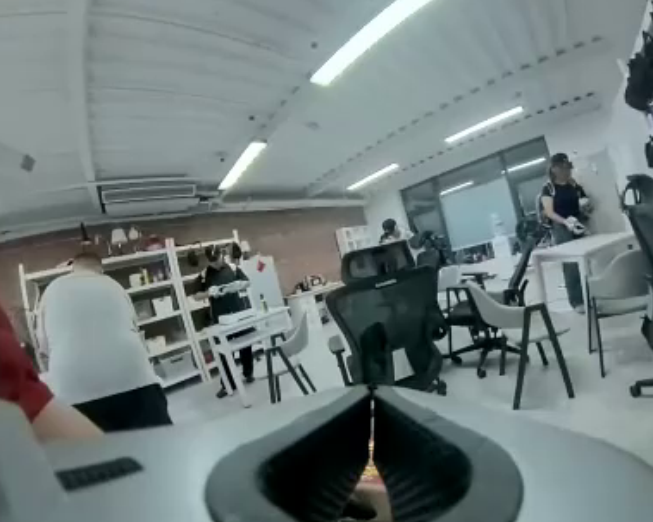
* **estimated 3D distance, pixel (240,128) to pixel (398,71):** 1.9 meters
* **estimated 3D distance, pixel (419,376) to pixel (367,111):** 3.1 meters
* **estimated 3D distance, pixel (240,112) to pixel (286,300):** 3.2 meters
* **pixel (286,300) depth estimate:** 4.8 meters
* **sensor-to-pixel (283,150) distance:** 3.7 meters
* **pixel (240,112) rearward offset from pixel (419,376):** 1.4 meters
